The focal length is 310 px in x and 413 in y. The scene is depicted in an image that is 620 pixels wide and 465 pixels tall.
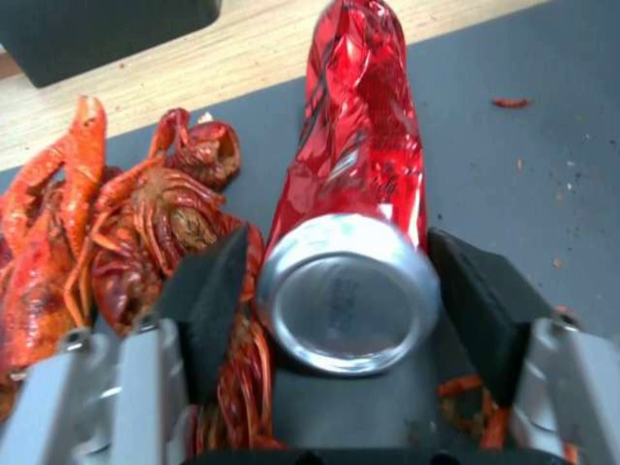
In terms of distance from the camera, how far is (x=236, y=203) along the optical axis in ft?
0.588

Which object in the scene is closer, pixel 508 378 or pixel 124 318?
pixel 508 378

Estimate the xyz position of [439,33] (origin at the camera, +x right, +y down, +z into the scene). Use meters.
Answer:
(0.096, -0.114, 0.234)

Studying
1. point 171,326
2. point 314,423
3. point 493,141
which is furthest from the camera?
point 493,141

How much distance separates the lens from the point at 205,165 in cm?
17.4

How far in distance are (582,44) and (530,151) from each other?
86mm

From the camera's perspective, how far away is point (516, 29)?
214 mm

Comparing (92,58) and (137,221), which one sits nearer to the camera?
(137,221)

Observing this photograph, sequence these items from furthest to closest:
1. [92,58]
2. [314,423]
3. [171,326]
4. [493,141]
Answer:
[92,58] > [493,141] > [314,423] > [171,326]

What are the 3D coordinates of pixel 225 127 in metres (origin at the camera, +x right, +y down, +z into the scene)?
(-0.051, -0.047, 0.183)

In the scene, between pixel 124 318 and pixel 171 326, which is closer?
pixel 171 326

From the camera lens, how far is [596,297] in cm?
11.5

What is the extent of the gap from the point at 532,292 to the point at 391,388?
53 mm

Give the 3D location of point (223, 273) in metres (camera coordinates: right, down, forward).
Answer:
(-0.027, 0.009, 0.097)

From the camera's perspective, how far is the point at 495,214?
0.142 metres

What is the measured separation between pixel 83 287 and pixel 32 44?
1.016 feet

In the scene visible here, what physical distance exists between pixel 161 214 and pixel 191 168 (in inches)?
1.37

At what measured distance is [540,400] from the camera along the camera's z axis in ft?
0.247

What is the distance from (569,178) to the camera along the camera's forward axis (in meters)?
0.143

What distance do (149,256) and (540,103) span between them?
8.39 inches

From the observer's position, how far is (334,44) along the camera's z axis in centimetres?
14.6

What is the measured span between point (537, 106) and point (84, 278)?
243 mm

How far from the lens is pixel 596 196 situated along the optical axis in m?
0.136
